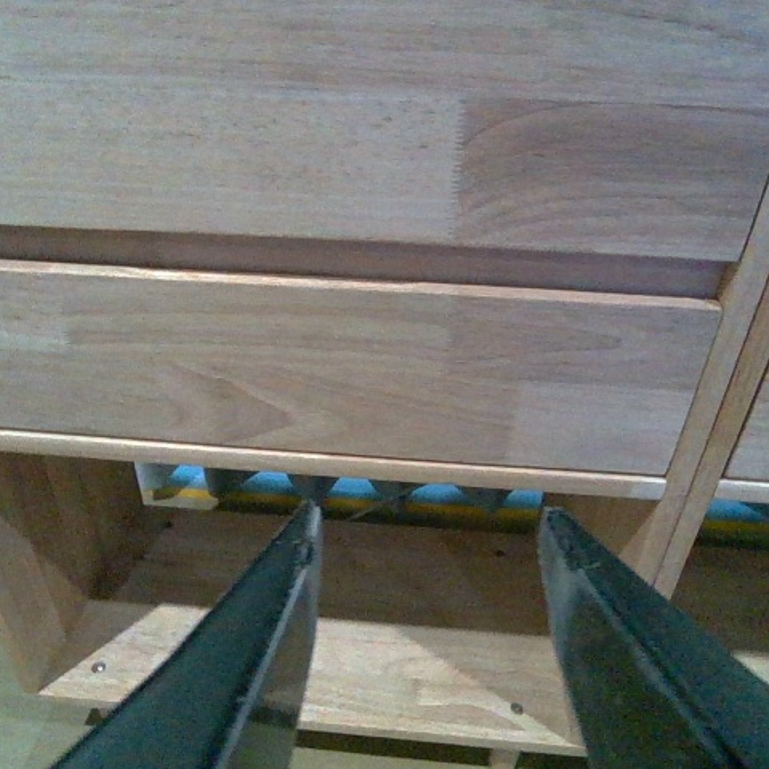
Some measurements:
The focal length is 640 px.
Moving forward 700 mm along where it's aimed, does the hand stay short of the drawer fronts at pixel (290, 362)? Write 1 for yes and 0 for no.
0
How far to the side of the end effector does the drawer fronts at pixel (290, 362) lie in mm?
left by 61
